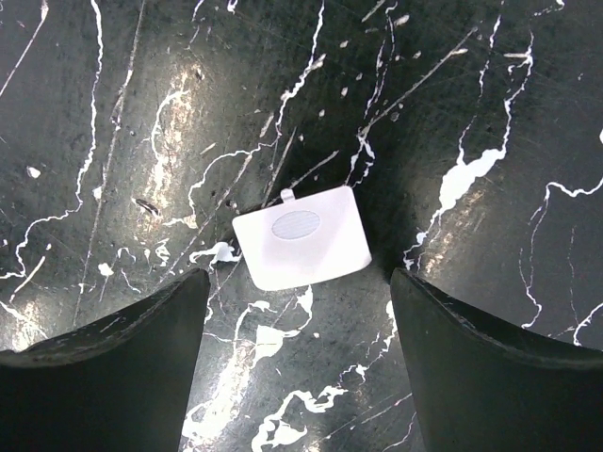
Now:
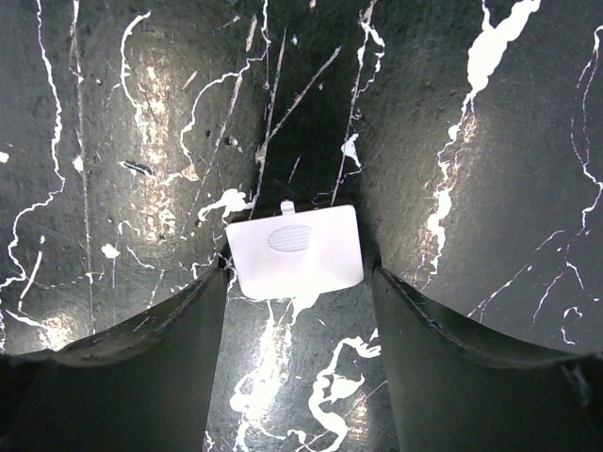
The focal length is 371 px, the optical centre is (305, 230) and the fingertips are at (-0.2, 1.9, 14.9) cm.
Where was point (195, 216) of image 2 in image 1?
[187, 257]
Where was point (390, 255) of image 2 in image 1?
[349, 327]
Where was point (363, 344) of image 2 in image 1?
[311, 399]
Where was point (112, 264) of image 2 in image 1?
[104, 280]
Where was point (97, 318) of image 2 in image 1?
[78, 324]
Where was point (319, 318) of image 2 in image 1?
[277, 368]
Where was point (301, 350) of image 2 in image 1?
[254, 392]
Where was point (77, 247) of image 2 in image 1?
[77, 259]
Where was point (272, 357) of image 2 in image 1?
[227, 393]
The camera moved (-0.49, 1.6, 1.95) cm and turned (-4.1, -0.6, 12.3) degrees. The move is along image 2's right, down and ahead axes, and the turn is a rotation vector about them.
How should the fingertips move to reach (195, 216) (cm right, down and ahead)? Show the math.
Match in image 1: (187, 257)
Lens distortion: small
Corrected for the turn = (187, 257) rotated by (4.1, 0.6, -12.3) degrees = (197, 254)
Parallax in y = 254 - 216 = 38 px
Pixels from centre = 254 - 230 = 24 px
Depth = (focal length * move down - pixels from centre * move ahead) / parallax = (371 * 1.6 - 24 * 1.95) / 38 = (593.6 - 46.8) / 38 = 546.8 / 38 = 14.4 cm
Right of the camera = (x - centre x) * depth / focal length = (195 - 305) * 14.4 / 371 = -4.3 cm
Down from the camera = (y - centre y) * depth / focal length = (216 - 230) * 14.4 / 371 = -0.5 cm
From the fingertips = (right, down, depth) - fingertips = (-4.3, -0.5, 14.4) - (-0.2, 1.9, 14.9) = (-4.1, -2.4, -0.5) cm
Between the fingers? no
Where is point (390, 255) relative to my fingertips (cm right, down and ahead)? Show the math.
Match in image 1: (349, 327)
Lens distortion: small
Corrected for the turn = (349, 327) rotated by (4.1, 0.6, -12.3) degrees = (369, 288)
Parallax in y = 288 - 255 = 33 px
Pixels from centre = 288 - 230 = 58 px
Depth = (focal length * move down - pixels from centre * move ahead) / parallax = (371 * 1.6 - 58 * 1.95) / 33 = (593.6 - 113.1) / 33 = 480.5 / 33 = 14.6 cm
Right of the camera = (x - centre x) * depth / focal length = (390 - 305) * 14.6 / 371 = 3.3 cm
Down from the camera = (y - centre y) * depth / focal length = (255 - 230) * 14.6 / 371 = 1.0 cm
From the fingertips = (right, down, depth) - fingertips = (3.3, 1.0, 14.6) - (-0.2, 1.9, 14.9) = (3.5, -0.9, -0.3) cm
Between the fingers? maybe
